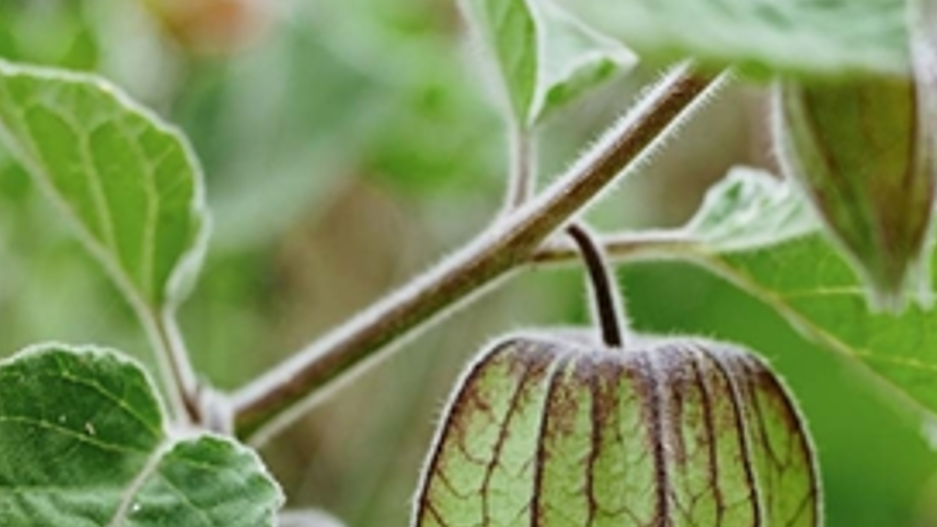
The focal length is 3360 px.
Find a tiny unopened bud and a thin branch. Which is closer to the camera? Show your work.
Tiny unopened bud: at (873, 167), depth: about 26.2 cm
Thin branch: at (390, 308), depth: about 30.0 cm
Depths: 26.2 < 30.0
Closer: tiny unopened bud
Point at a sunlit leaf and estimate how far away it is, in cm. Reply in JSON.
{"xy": [924, 346], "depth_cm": 30.3}
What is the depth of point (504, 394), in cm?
28.6
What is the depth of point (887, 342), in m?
0.30
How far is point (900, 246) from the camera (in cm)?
26.3
